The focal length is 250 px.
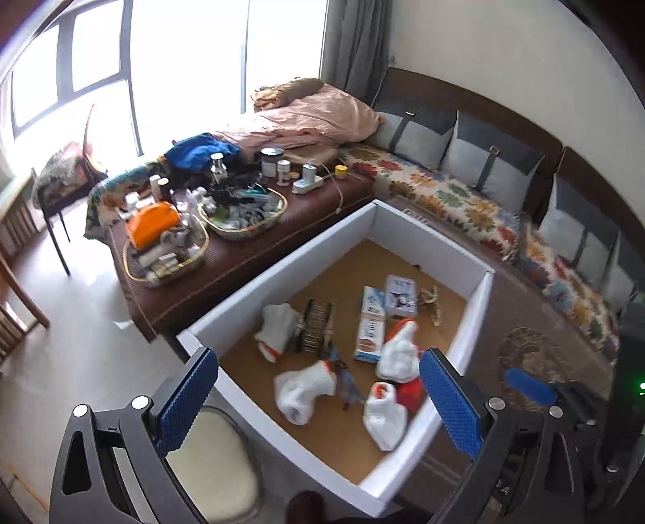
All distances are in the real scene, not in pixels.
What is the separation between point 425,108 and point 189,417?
1718mm

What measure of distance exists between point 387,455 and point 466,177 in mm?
1404

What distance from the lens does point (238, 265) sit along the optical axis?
24.63 inches

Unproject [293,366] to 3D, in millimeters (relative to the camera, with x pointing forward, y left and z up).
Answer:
(369, 35, -134)

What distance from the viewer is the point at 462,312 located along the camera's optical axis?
46.6 cm

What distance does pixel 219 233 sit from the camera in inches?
24.60

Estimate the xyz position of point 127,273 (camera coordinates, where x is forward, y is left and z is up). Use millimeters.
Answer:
(473, 453, 16)

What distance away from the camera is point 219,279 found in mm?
596

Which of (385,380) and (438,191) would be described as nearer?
(385,380)

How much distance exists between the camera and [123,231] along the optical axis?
0.655 metres

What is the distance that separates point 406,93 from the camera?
1224mm

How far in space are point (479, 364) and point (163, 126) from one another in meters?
3.178

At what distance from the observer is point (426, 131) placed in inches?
45.49

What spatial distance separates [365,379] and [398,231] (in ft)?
1.089

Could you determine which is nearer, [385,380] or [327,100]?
[385,380]

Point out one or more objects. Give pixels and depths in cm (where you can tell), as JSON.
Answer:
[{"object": "floral sofa", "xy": [463, 201], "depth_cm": 99.8}, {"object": "red packet", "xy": [410, 392], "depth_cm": 32.5}, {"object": "metal rack", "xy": [316, 327], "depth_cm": 37.2}, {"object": "gold clip", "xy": [432, 302], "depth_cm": 44.8}, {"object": "white-walled cardboard box", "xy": [277, 262]}, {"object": "cartoon-printed plastic case", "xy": [399, 294], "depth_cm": 43.8}]

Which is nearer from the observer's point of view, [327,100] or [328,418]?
[328,418]

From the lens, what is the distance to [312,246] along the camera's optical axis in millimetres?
414
